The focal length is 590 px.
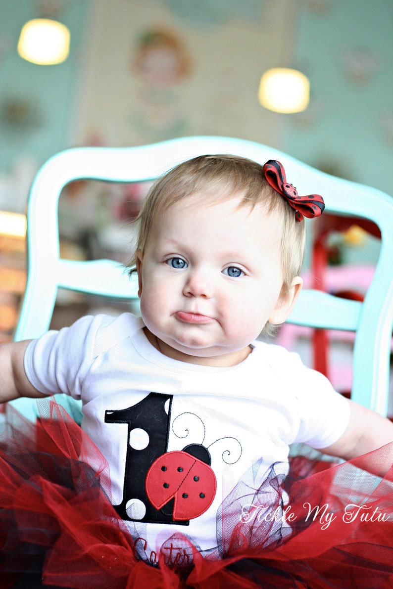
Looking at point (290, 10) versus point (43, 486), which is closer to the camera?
point (43, 486)

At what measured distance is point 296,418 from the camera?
2.45 feet

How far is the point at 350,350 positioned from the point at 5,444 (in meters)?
3.36

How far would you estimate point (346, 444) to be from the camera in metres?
0.78

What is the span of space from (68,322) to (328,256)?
1712 mm

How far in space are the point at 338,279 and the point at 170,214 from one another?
1884 millimetres

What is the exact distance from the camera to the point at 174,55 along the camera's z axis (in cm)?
438

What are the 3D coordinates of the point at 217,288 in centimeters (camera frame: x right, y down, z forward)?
(2, -1, 67)

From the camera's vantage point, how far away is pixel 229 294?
67cm

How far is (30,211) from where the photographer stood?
0.94 meters

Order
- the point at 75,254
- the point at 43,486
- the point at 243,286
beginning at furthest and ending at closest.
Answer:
1. the point at 75,254
2. the point at 243,286
3. the point at 43,486

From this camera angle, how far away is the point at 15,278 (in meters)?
3.78

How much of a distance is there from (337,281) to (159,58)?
271 cm

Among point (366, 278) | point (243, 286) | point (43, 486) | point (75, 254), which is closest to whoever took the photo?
point (43, 486)

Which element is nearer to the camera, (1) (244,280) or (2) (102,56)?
(1) (244,280)

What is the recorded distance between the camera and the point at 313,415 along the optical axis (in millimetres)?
760

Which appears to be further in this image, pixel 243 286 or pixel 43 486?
pixel 243 286

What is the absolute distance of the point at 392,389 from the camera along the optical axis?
2.29 metres

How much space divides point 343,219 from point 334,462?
0.67 metres

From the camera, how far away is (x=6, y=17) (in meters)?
4.23

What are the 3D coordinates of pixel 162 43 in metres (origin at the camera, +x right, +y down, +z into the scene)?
(-0.26, -1.88, 4.39)

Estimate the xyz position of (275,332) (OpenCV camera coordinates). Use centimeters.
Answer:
(13, 6, 94)

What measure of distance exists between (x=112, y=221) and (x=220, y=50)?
4.97 feet
